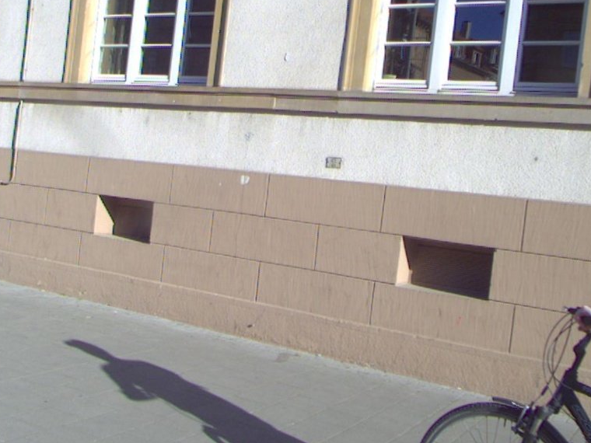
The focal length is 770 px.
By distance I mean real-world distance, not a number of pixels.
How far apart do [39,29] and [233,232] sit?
148 inches

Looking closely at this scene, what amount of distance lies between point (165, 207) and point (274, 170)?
1361mm

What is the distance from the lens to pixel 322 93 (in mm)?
7153

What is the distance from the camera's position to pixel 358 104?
7.01 meters

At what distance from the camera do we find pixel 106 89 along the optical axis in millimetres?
8429

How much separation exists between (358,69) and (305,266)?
5.97ft

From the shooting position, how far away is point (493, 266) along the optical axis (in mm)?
6704

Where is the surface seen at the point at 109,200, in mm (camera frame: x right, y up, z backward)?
(-2129, 237, -8665)

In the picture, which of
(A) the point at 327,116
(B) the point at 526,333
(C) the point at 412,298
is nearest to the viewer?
(B) the point at 526,333

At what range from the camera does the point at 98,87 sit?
876 centimetres

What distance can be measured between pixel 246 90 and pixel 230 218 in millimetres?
1236

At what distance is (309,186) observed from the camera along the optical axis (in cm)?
725

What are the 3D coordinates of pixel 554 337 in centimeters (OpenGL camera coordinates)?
(203, -89, -617)

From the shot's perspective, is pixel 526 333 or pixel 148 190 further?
pixel 148 190

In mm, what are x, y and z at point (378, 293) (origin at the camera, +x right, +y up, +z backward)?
(735, -617, -6886)

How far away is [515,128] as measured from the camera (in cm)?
640

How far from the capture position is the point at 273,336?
7.36m

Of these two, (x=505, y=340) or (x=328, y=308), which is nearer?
(x=505, y=340)

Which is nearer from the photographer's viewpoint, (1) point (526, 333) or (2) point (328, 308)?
(1) point (526, 333)

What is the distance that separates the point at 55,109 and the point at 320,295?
4023 mm

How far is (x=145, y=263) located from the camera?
818cm

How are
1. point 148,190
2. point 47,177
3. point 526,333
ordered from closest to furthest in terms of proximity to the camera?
point 526,333 → point 148,190 → point 47,177

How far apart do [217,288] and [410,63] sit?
150 inches
